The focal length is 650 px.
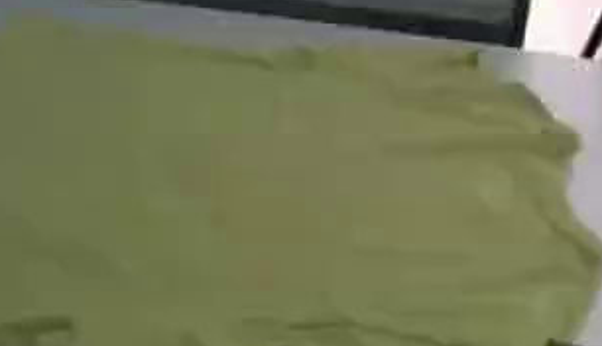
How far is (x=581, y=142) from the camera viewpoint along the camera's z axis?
1.436 feet

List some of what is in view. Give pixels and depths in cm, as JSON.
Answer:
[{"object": "shirt", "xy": [205, 205], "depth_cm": 37.7}]

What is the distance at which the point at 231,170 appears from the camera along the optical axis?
0.413m

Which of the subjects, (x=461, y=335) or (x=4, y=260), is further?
(x=4, y=260)

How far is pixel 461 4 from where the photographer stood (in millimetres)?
1104

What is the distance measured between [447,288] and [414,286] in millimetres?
16

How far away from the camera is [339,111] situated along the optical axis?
497 mm

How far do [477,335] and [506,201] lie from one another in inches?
4.92

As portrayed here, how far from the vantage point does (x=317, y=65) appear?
1.918 feet

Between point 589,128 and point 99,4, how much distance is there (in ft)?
1.762

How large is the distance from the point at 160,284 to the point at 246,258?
4.2 cm

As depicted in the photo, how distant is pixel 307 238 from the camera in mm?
342

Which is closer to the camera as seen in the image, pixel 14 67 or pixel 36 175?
pixel 36 175

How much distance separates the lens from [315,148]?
0.442m

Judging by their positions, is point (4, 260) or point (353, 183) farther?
point (353, 183)

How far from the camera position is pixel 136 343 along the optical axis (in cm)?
27.6

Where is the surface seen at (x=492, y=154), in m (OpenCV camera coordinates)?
(0.130, -0.013, 0.430)

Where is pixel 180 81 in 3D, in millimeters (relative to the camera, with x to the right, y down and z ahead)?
(-93, -71, 547)
